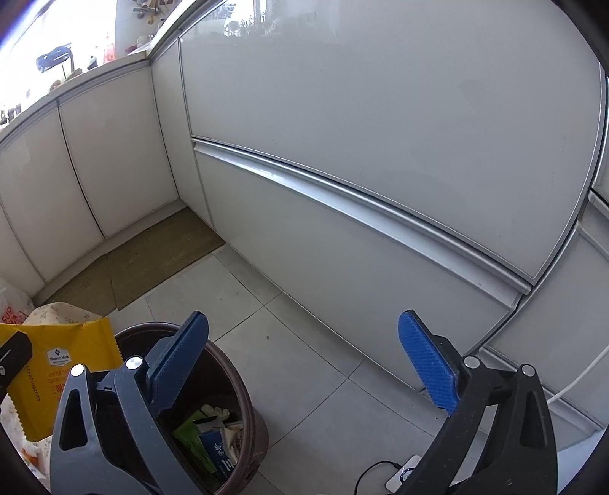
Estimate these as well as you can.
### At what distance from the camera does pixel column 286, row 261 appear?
Pixel column 286, row 261 sits about 46.0 centimeters away.

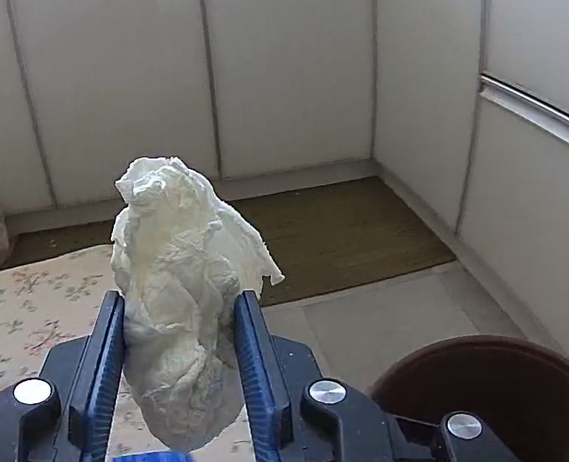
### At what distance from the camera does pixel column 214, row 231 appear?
Pixel column 214, row 231 sits about 11.9 centimeters away.

